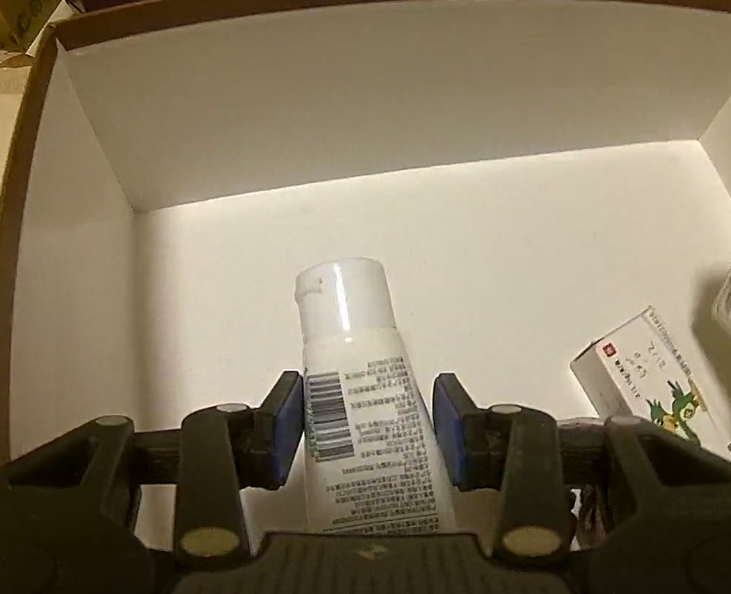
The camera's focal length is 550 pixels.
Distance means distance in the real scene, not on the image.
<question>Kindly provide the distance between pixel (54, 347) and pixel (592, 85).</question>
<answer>A straight line from pixel (54, 347) to pixel (592, 85) would be 24.8 centimeters long.</answer>
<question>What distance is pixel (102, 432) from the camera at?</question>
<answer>Judging by eye, pixel (102, 432) is 9.0 centimeters from the camera.</answer>
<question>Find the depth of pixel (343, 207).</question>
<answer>In camera coordinates, pixel (343, 207) has a depth of 26.0 centimeters.</answer>
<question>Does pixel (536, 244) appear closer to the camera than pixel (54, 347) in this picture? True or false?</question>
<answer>false</answer>
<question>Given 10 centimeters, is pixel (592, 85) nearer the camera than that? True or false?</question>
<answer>false</answer>
